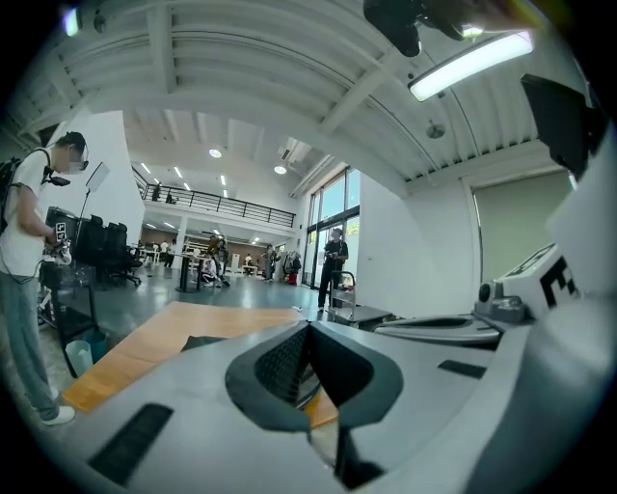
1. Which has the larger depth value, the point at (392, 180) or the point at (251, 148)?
The point at (251, 148).
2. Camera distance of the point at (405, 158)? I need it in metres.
About 1.8 m.
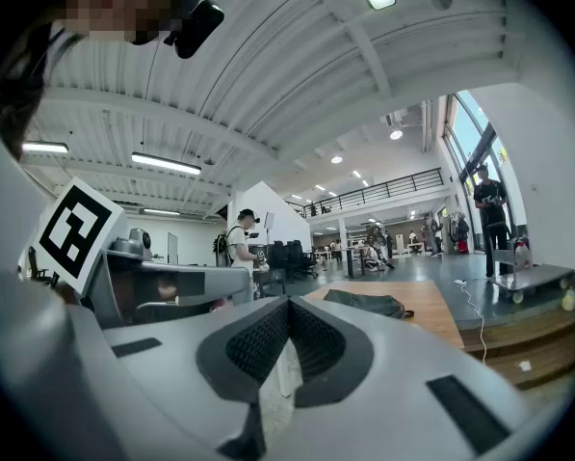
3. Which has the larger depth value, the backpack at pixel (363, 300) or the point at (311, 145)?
The point at (311, 145).
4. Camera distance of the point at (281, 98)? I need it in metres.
About 1.4 m.
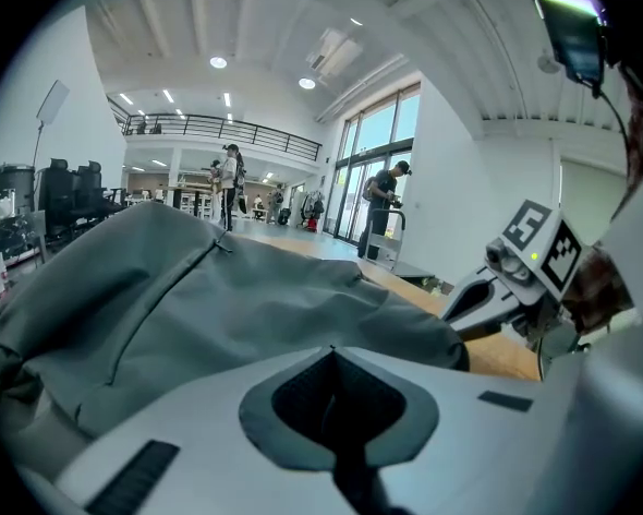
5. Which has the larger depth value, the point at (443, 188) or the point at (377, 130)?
The point at (377, 130).
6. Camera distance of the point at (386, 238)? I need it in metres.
About 1.8 m.
